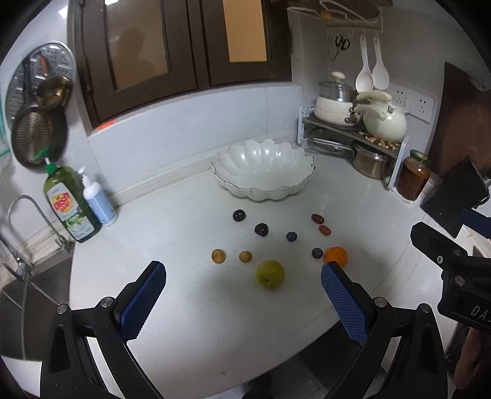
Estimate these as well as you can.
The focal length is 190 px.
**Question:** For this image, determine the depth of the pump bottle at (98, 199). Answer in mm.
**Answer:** Approximately 397mm.

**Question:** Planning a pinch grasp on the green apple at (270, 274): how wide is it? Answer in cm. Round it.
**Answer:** Approximately 5cm.

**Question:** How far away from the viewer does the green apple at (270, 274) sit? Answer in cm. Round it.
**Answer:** Approximately 28cm.

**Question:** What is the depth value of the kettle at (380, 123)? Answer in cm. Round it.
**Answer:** Approximately 41cm.

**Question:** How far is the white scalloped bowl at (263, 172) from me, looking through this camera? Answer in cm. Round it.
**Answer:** Approximately 57cm.

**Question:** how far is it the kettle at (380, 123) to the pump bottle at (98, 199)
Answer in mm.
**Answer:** Approximately 829mm.

